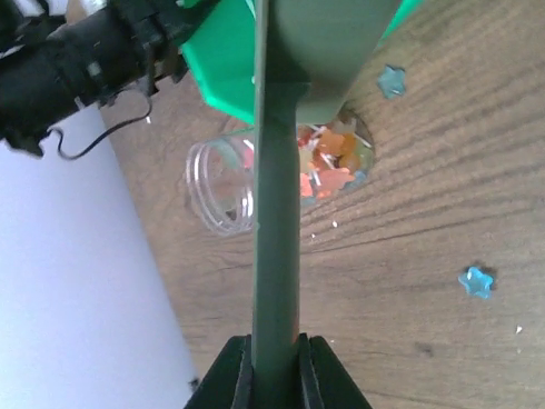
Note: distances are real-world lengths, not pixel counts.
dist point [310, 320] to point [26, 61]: 335 mm
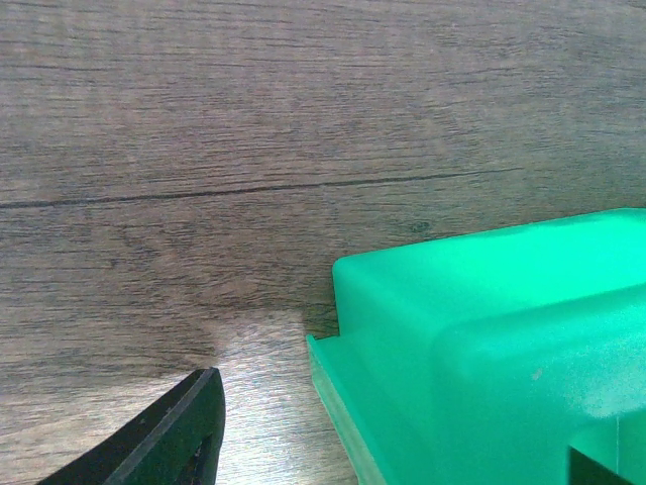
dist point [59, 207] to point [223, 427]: 64 mm
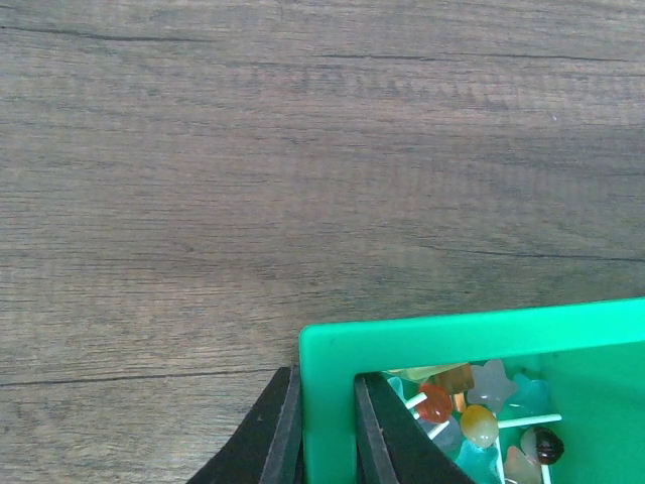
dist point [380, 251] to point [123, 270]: 101 mm
